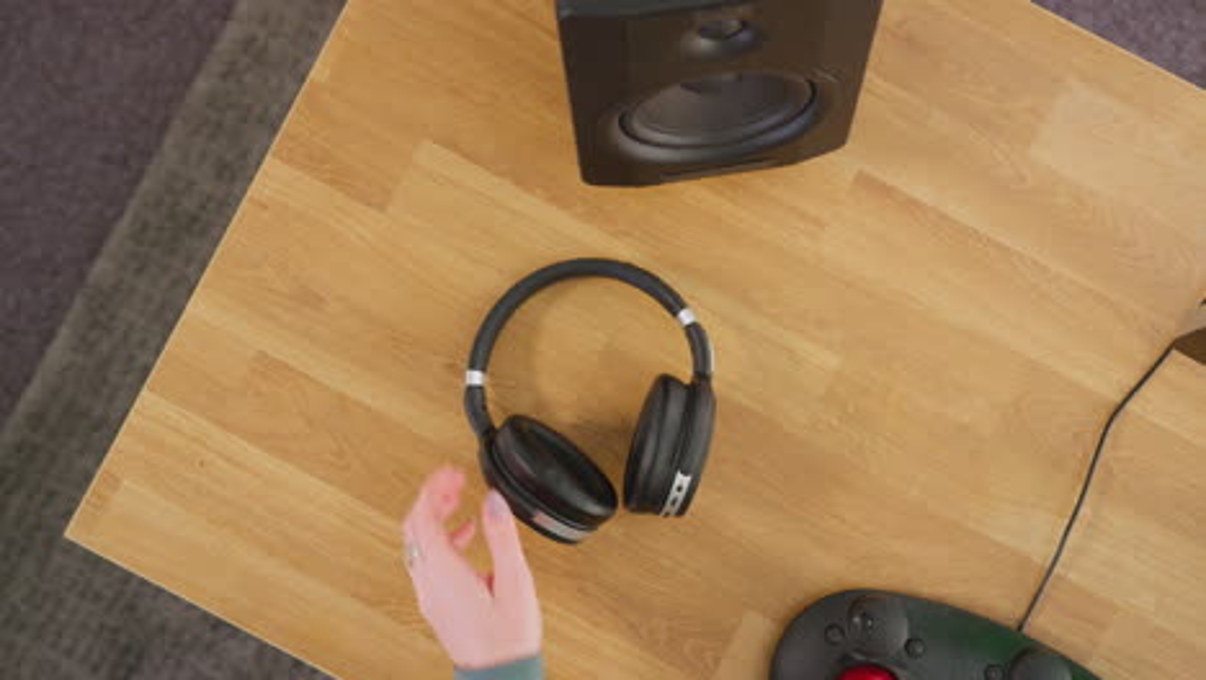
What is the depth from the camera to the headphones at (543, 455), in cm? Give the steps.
Edges: (574, 258), (574, 545)
True size parallel to the image plane ≈ 21.2 cm
Size in the image = 545 - 258 = 287 px
Focal length ≈ 1000 px
Distance = focal length × true size / size in the image = 1000 × 21.2 / 287 = 73.9 cm
